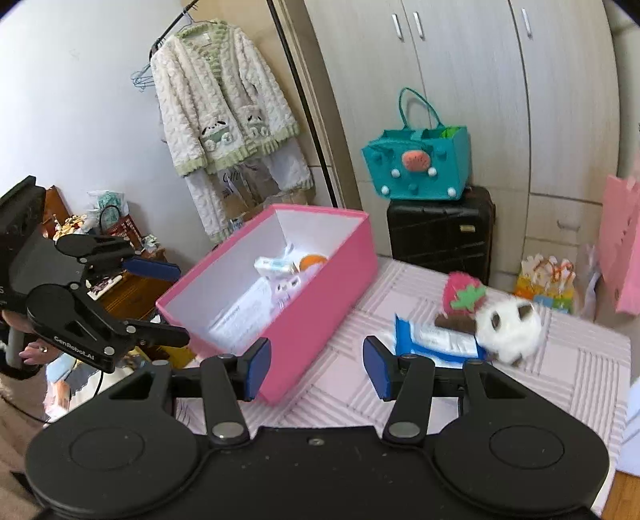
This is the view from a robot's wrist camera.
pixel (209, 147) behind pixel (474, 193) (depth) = 0.173 metres
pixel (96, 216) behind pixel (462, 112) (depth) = 0.371 metres
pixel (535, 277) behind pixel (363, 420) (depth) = 0.594 metres
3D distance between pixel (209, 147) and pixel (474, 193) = 0.990 metres
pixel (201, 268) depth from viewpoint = 0.452 metres
